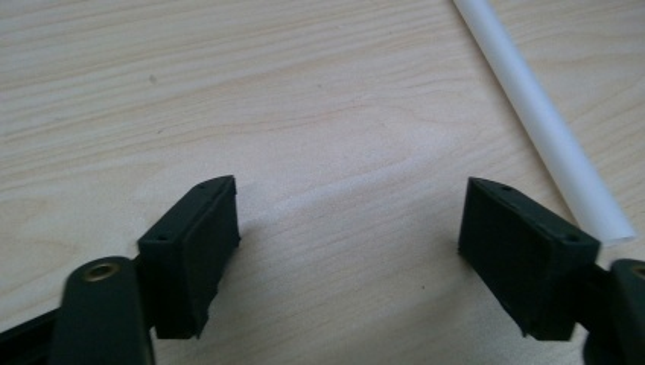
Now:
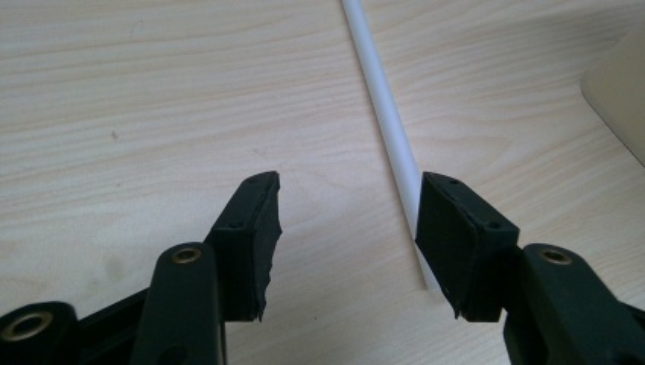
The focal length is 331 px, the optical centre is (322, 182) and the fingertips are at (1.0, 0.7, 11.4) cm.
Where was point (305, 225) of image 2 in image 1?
[392, 169]
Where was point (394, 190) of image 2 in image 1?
[513, 121]
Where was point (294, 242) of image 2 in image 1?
[380, 191]
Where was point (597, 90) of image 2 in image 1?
out of view
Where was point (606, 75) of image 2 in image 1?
out of view
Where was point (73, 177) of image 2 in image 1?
[108, 125]
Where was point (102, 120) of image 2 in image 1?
[139, 65]
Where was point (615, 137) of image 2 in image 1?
out of view
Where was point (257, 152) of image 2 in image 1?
[323, 88]
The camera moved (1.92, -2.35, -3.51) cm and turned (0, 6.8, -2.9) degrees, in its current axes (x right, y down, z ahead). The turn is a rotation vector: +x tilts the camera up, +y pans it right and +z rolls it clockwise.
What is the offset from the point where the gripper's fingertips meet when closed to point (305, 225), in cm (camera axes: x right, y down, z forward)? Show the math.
In image 1: (392, 169)
Lens distortion: small
With the camera's turn undone = (392, 169) rotated by (0, -6.8, 2.9) degrees = (352, 172)
Disparity in y = 172 - 225 = -53 px
Pixels from centre = 172 - 182 = -10 px
Depth = (focal length * move down - pixels from centre * move ahead) / disparity = (331 * (-2.35) - (-10) * (-3.51)) / (-53) = (-777.85 - 35.1) / (-53) = -812.95 / (-53) = 15.3 cm
Right of the camera = (x - centre x) * depth / focal length = (305 - 322) * 15.3 / 331 = -0.8 cm
Down from the camera = (y - centre y) * depth / focal length = (225 - 182) * 15.3 / 331 = 2.0 cm
From the fingertips = (right, down, depth) - fingertips = (-0.8, 2.0, 15.3) - (1.0, 0.7, 11.4) = (-1.8, 1.3, 3.9) cm
Between the fingers? no
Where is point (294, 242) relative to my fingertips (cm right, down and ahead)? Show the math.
In image 1: (380, 191)
Lens distortion: small
With the camera's turn undone = (380, 191) rotated by (0, -6.8, 2.9) degrees = (340, 193)
Disparity in y = 193 - 242 = -49 px
Pixels from centre = 193 - 182 = 11 px
Depth = (focal length * move down - pixels from centre * move ahead) / disparity = (331 * (-2.35) - 11 * (-3.51)) / (-49) = (-777.85 - (-38.61)) / (-49) = -739.24 / (-49) = 15.1 cm
Right of the camera = (x - centre x) * depth / focal length = (294 - 322) * 15.1 / 331 = -1.3 cm
Down from the camera = (y - centre y) * depth / focal length = (242 - 182) * 15.1 / 331 = 2.7 cm
From the fingertips = (right, down, depth) - fingertips = (-1.3, 2.7, 15.1) - (1.0, 0.7, 11.4) = (-2.3, 2.0, 3.7) cm
Between the fingers? no
